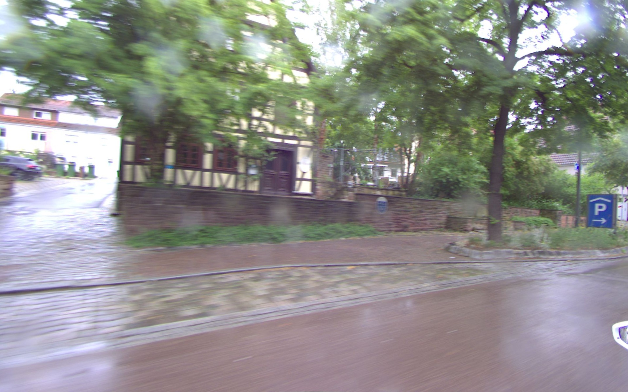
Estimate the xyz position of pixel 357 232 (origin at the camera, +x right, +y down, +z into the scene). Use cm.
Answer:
(144, 116, 1123)

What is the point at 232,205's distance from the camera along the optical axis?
10.0 meters

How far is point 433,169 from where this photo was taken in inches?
644

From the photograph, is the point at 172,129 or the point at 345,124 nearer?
the point at 345,124

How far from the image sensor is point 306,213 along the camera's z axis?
37.0 ft

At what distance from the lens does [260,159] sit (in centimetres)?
1476

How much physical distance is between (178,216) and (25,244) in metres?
3.40

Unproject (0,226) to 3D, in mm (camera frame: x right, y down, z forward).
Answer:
(-8549, 731, 8712)

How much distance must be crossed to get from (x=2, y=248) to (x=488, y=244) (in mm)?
11756

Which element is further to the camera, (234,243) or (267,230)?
(267,230)

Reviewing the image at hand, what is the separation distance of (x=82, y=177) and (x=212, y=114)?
76.4 ft

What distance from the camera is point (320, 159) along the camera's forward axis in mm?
25175

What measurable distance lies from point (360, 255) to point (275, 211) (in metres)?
3.84

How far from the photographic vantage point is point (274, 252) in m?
7.78

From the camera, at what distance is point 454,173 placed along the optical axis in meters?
15.6

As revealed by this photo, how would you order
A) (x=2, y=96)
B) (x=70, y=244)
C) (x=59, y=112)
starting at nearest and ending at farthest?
1. (x=70, y=244)
2. (x=2, y=96)
3. (x=59, y=112)

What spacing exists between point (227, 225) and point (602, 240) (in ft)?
39.1

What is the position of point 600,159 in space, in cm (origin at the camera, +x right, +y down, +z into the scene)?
(1286, -168, 1456)

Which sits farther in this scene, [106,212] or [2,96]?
[106,212]

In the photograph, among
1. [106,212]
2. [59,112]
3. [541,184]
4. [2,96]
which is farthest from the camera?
[59,112]

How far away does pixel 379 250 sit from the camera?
8.55 metres

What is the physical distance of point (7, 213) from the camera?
1006 centimetres

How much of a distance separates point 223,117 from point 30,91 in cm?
533
